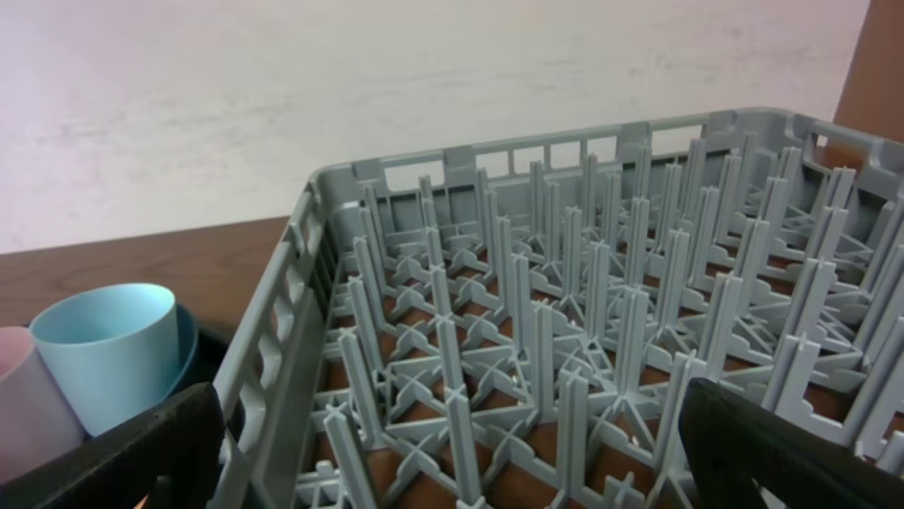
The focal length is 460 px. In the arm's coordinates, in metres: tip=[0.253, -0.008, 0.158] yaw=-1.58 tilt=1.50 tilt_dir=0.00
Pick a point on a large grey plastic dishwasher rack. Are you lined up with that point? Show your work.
Large grey plastic dishwasher rack: at (497, 308)
Where the gripper would land if lowered vertically: below the picture
Offset right in the picture ≈ 0.019 m
Offset up in the picture ≈ 0.241 m
Picture right, in the arm's axes = (cos(yaw), sin(yaw)) = (cos(-1.58), sin(-1.58)) = (-0.009, -1.000)
Picture up, in the arm's axes = (-sin(yaw), cos(yaw)) = (1.000, -0.009)
Move = offset right × picture right + offset up × picture up = 0.019 × (-0.009, -1.000) + 0.241 × (1.000, -0.009) = (0.241, -0.021) m
Target = tip + move = (0.253, -0.008) + (0.241, -0.021) = (0.494, -0.029) m
Distance to move = √(0.241² + (-0.021)²) = 0.242 m
Lined up (within 0.02 m)? 0.242 ≥ 0.02, so no
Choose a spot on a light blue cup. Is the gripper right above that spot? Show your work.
Light blue cup: at (95, 344)
Where the gripper would land if lowered vertically: below the picture
Offset right in the picture ≈ -0.208 m
Offset up in the picture ≈ 0.129 m
Picture right, in the arm's axes = (cos(yaw), sin(yaw)) = (cos(-1.58), sin(-1.58)) = (-0.009, -1.000)
Picture up, in the arm's axes = (-sin(yaw), cos(yaw)) = (1.000, -0.009)
Move = offset right × picture right + offset up × picture up = -0.208 × (-0.009, -1.000) + 0.129 × (1.000, -0.009) = (0.131, 0.207) m
Target = tip + move = (0.253, -0.008) + (0.131, 0.207) = (0.384, 0.199) m
Distance to move = √(0.131² + 0.207²) = 0.245 m
Lined up (within 0.02 m)? 0.245 ≥ 0.02, so no
